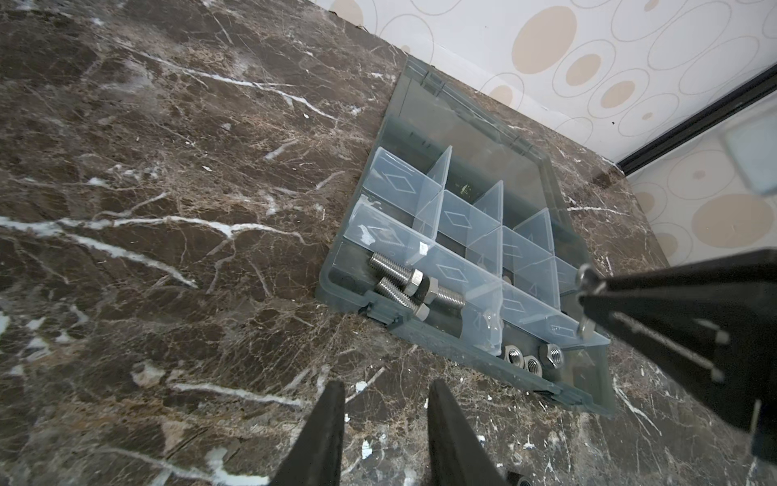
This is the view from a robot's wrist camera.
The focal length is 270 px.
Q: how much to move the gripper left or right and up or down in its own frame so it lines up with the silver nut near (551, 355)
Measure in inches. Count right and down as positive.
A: 7.2, 5.8
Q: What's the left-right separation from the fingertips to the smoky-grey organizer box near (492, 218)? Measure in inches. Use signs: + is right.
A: 4.4
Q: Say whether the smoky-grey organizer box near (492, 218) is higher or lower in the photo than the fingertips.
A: higher
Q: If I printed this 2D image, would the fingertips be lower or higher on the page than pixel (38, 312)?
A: lower
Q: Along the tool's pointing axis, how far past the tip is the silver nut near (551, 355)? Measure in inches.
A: 5.9
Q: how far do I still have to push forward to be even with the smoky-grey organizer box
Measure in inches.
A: 7.7
